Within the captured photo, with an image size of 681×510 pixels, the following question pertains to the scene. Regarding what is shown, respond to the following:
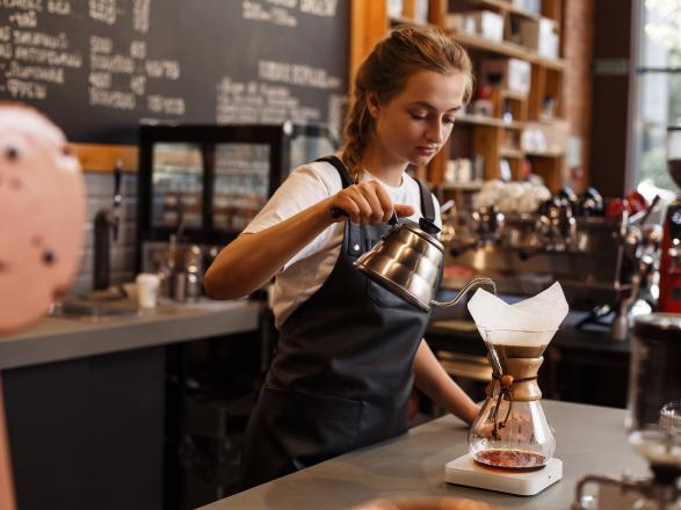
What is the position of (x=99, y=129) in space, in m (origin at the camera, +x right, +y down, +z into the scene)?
(-0.98, -0.51, 3.93)

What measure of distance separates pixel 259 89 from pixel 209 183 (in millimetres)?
1089

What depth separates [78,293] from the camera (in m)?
3.83

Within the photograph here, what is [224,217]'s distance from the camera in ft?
12.7

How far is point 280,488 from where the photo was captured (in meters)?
1.54

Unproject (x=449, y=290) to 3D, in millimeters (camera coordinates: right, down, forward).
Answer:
(431, 140, 3831)

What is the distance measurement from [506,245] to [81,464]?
1.67m

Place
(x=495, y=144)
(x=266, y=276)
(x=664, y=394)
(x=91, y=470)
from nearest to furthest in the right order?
(x=664, y=394)
(x=266, y=276)
(x=91, y=470)
(x=495, y=144)

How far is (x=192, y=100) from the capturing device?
4440mm

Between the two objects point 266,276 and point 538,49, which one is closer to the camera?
point 266,276

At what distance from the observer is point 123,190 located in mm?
4069

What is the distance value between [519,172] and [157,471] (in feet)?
16.3

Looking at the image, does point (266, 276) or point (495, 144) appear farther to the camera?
point (495, 144)

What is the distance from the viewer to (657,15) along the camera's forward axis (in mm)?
8749

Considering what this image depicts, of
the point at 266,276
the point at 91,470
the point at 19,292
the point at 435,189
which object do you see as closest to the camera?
the point at 19,292

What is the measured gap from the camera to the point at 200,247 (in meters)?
3.92

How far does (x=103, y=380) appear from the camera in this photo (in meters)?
3.10

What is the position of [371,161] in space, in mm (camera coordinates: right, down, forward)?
(67, -199, 2070)

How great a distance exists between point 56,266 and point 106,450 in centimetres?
258

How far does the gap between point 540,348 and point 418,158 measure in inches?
22.0

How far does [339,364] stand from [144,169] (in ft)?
7.75

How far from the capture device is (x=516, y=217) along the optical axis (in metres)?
3.56

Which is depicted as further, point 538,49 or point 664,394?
point 538,49
